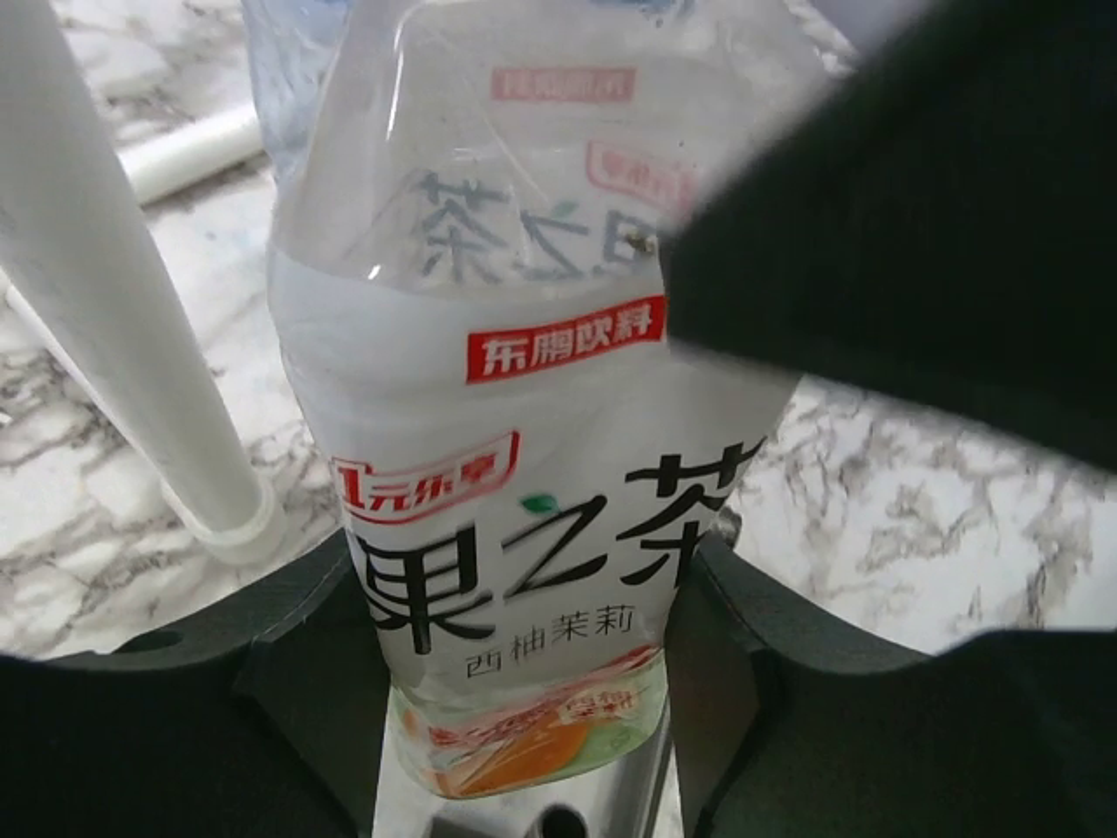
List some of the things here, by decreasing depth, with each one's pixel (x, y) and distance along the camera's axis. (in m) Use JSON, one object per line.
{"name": "white metal pipe", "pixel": [157, 168], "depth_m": 0.344}
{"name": "white metal pipe", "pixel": [75, 241], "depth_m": 0.113}

